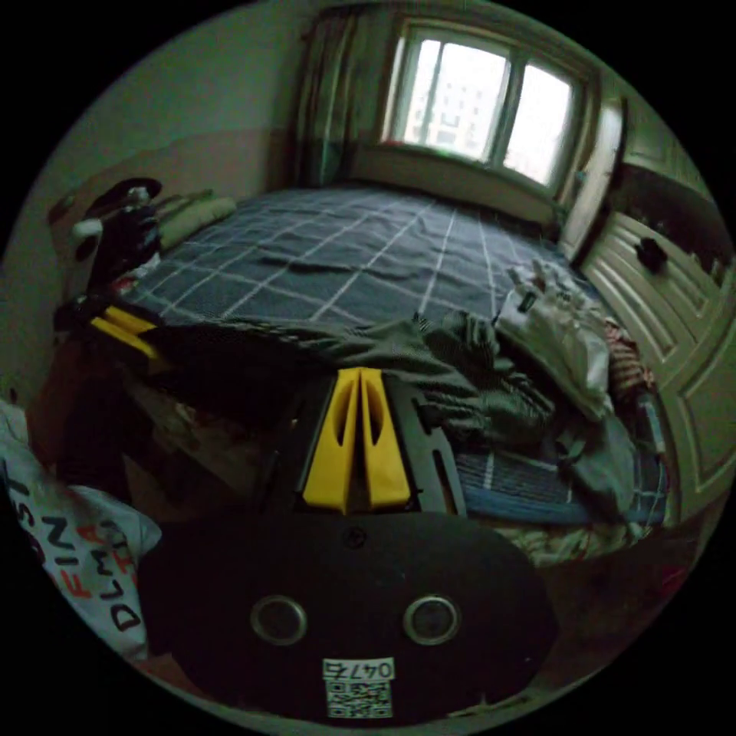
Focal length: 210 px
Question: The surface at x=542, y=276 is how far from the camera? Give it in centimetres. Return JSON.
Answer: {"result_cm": 80.6}

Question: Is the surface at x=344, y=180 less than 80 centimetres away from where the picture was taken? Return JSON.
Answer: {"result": false}

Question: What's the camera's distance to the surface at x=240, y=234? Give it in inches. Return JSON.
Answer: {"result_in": 37.1}

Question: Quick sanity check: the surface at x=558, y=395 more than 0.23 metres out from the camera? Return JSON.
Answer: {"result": true}

